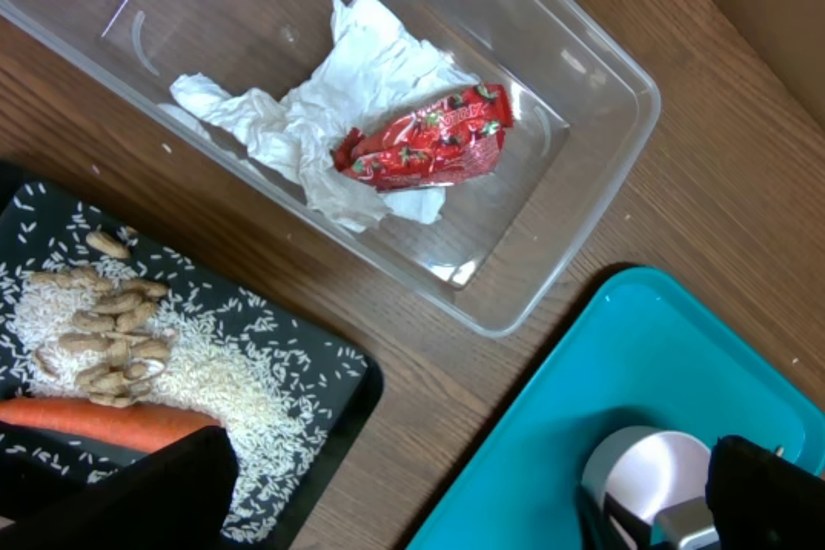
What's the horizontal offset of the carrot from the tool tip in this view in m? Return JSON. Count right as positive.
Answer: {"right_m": -0.216}
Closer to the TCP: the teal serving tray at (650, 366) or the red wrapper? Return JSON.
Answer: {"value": "red wrapper"}
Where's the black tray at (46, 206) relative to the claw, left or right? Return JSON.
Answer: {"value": "left"}
